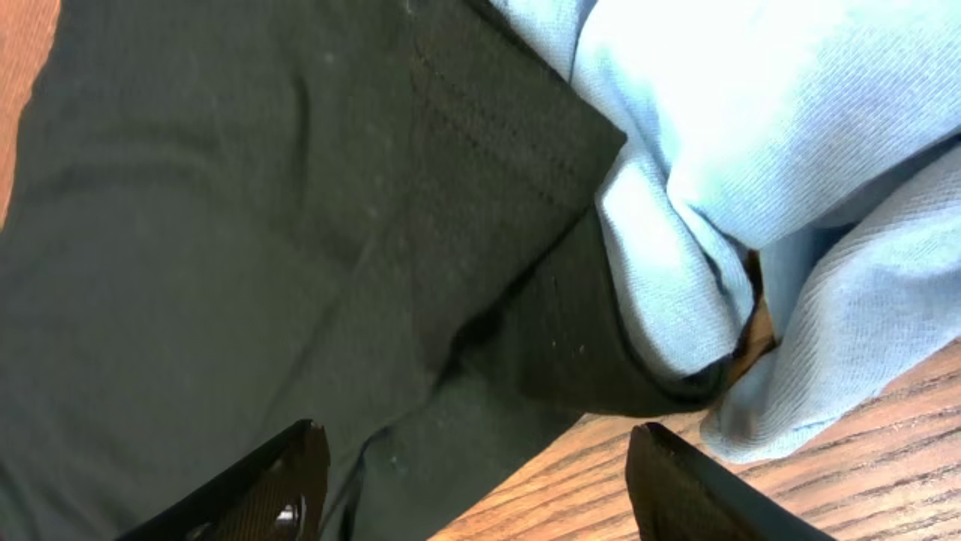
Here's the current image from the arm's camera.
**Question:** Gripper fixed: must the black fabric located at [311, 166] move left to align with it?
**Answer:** no

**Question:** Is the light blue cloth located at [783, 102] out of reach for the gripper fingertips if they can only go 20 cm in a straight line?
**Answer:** no

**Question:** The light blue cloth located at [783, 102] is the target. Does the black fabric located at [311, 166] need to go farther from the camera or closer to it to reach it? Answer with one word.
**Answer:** closer

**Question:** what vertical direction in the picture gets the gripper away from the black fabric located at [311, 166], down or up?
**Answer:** down

